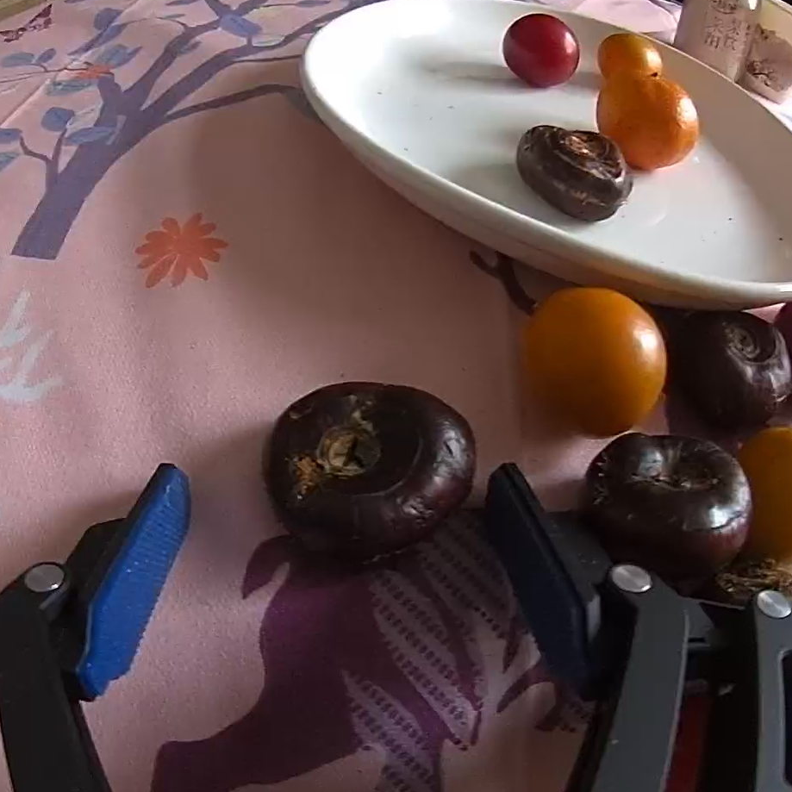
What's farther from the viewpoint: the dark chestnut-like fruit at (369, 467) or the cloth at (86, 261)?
The cloth

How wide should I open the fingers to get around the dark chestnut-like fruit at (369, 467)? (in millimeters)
43 millimeters

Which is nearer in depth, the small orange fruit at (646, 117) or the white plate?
The small orange fruit

